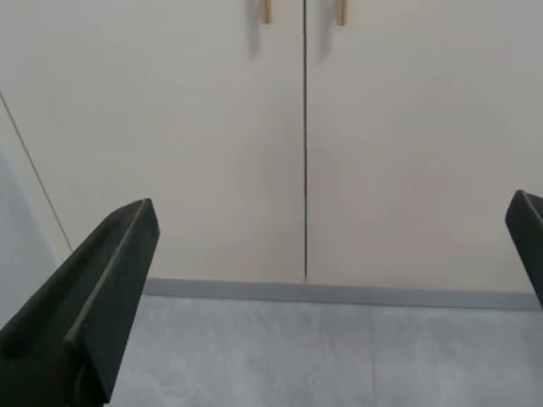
* **range to the spot at pixel (295, 94) (centimetres):** 59.8
* **camera range to the spot at pixel (431, 162) (centimetres):** 63.7
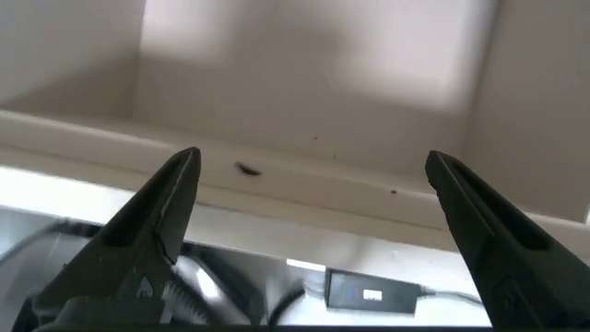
* **range to the spot at pixel (197, 66) (centimetres):** 31.2
* **camera range to the spot at pixel (340, 115) (centimetres):** 31.3
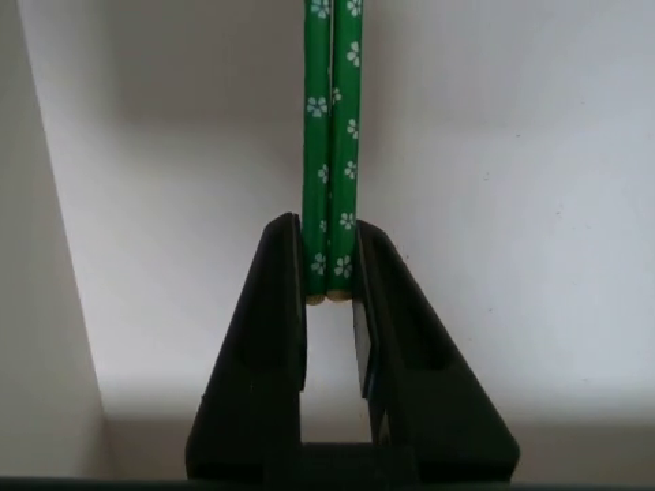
* **range to the spot at pixel (51, 246) (centimetres):** 17.0
* **camera range to the spot at pixel (573, 188) (centimetres):** 18.8
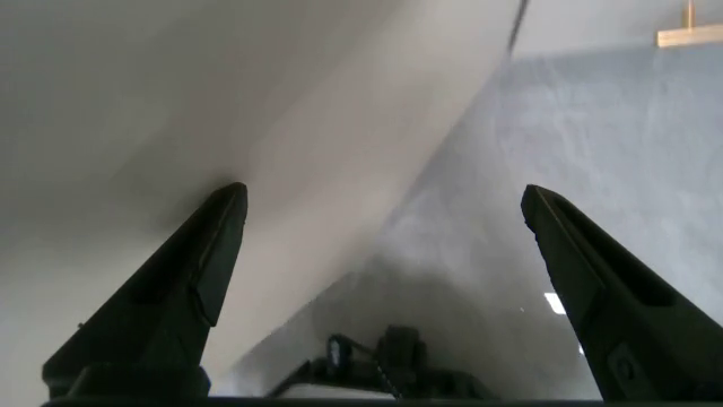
* **range to the spot at pixel (502, 113) (centimetres):** 61.0
* **camera range to the spot at pixel (617, 192) (centimetres):** 57.4
